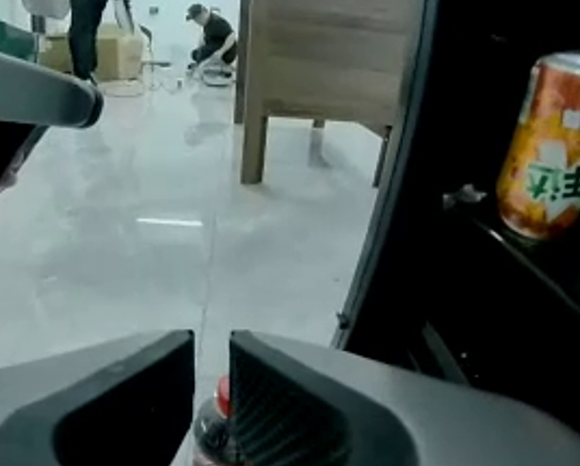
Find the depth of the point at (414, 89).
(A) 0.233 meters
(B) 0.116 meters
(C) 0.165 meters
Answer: A
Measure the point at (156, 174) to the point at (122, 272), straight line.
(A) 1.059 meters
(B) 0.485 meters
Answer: B
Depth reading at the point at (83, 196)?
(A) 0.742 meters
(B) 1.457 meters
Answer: A
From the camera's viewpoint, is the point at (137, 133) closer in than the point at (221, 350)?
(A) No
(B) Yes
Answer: A
